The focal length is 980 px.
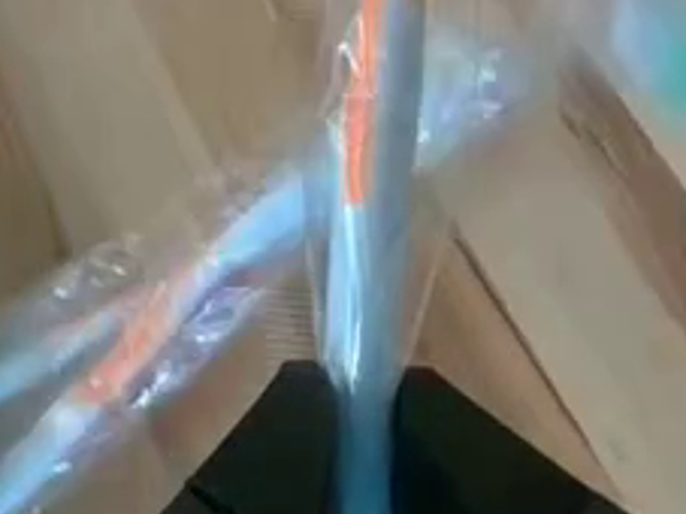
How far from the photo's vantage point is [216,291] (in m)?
0.235

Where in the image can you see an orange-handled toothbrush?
(376, 101)

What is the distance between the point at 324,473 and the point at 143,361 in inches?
6.46

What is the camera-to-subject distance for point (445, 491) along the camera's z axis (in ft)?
0.258

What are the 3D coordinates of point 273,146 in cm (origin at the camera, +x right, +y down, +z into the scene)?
(-1.8, -2.7, 24.1)

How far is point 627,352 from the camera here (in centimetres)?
20.5

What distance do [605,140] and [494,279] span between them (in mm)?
39

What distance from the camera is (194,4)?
10.18 inches

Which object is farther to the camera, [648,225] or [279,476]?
[648,225]

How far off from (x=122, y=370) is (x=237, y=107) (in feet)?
0.235

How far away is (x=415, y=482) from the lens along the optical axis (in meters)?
0.087

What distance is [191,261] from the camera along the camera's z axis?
239 mm

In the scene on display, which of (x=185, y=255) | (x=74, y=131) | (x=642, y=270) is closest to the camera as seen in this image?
(x=642, y=270)

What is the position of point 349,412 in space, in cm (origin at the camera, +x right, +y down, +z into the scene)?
(0.0, 1.5, 9.6)

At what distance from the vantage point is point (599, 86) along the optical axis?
22.1cm

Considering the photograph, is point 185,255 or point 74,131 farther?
point 74,131

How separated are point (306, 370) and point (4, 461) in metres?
0.163

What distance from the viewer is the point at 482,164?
0.224 meters
